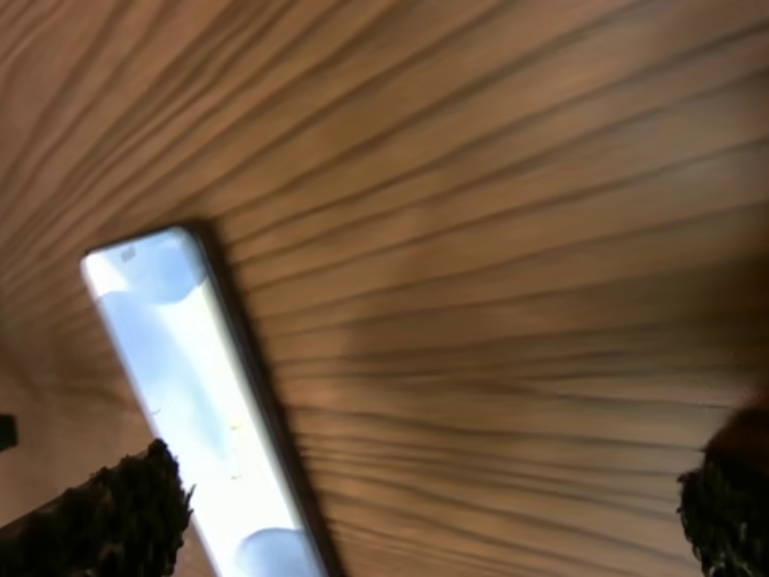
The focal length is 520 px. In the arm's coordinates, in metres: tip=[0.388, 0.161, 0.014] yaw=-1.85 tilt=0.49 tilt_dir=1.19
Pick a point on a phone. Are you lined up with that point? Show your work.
Phone: at (169, 303)
Spot straight below the gripper: (506, 402)
Offset right in the picture ≈ -0.108 m
Offset up in the picture ≈ 0.003 m
Picture right, in the arm's axes = (cos(yaw), sin(yaw)) = (cos(-1.85), sin(-1.85)) = (-0.276, -0.961)
Picture up, in the arm's axes = (-sin(yaw), cos(yaw)) = (0.961, -0.276)
Move = offset right * picture right + offset up * picture up = -0.108 * (-0.276, -0.961) + 0.003 * (0.961, -0.276) = (0.033, 0.103) m
Target = tip + move = (0.388, 0.161) + (0.033, 0.103) = (0.421, 0.264) m
Length of the move = sqrt(0.033^2 + 0.103^2) = 0.108 m
Lined up (within 0.02 m)? 0.108 >= 0.02, so no
